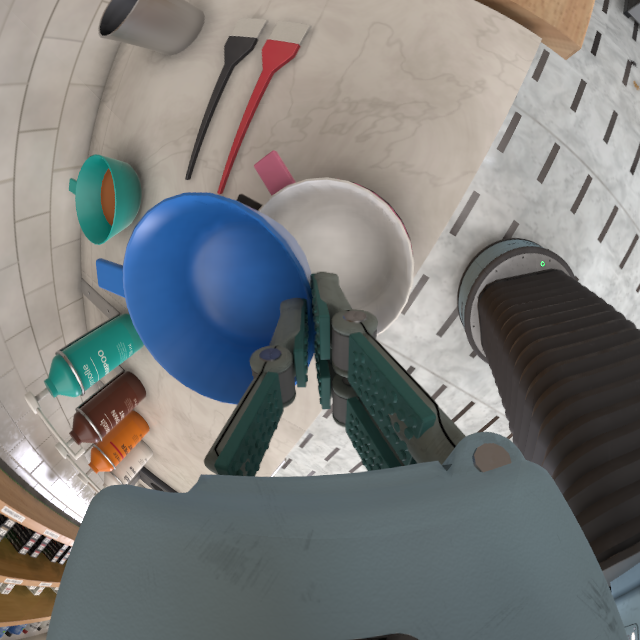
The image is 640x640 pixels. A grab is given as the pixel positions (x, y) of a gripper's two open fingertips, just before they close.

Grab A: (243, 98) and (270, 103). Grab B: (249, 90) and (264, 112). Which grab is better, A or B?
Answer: A

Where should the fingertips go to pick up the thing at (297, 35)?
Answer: [[243, 101], [267, 106]]

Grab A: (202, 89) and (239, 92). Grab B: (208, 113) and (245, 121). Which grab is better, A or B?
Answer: A

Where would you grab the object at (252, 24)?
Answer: [[207, 95], [228, 96]]

